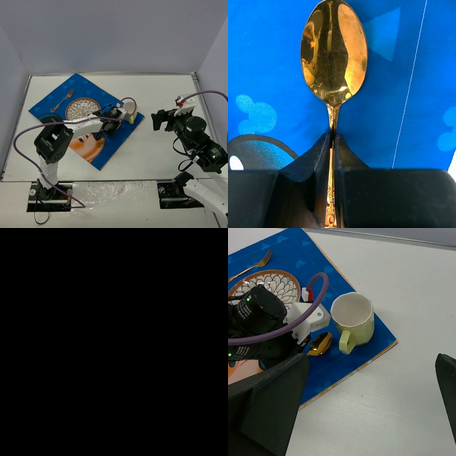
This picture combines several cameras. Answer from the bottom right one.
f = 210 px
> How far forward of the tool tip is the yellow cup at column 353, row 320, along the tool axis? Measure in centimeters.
Still 23.8 cm.
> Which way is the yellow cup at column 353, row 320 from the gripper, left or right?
That's left.
